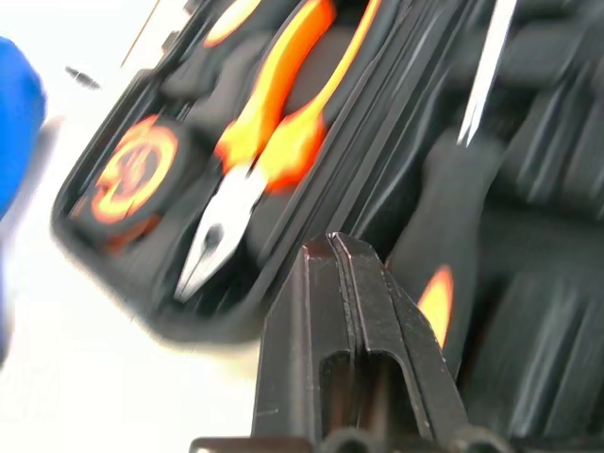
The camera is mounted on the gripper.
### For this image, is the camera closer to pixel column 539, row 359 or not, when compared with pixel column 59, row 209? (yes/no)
yes

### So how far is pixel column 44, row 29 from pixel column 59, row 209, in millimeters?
That's roughly 235mm.

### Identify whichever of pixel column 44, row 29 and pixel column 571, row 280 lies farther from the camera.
Pixel column 44, row 29 is more distant.

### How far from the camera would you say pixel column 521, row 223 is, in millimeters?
It's 111mm away.

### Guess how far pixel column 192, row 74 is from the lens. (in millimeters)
The depth is 185mm.

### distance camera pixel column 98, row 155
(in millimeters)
185mm from the camera.

